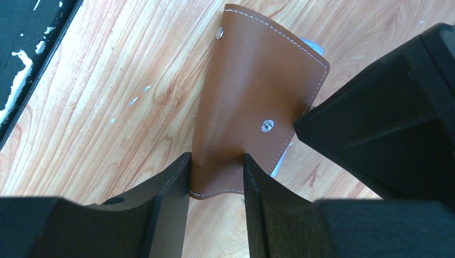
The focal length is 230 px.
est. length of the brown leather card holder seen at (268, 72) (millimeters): 106
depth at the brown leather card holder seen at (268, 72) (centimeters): 13.3
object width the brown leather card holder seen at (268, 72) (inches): 2.5
